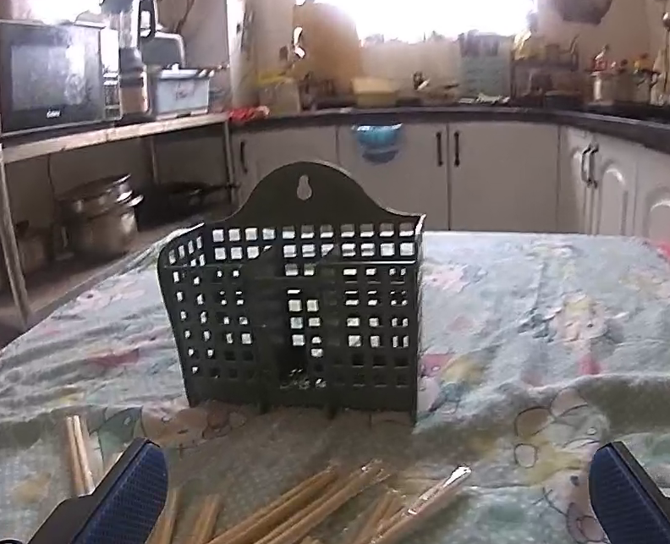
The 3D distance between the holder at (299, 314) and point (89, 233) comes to 1.16m.
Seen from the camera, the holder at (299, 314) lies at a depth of 0.34m.
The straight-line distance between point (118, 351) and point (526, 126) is 1.69m.
